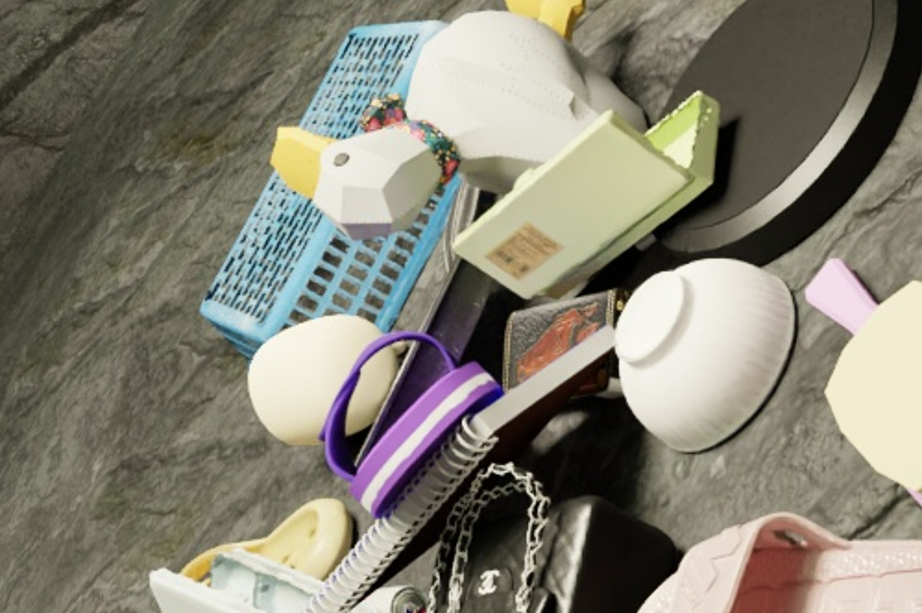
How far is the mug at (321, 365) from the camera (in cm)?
133.9
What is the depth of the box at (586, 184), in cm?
109.1
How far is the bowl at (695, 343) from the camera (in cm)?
98.4
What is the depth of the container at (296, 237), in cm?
151.2
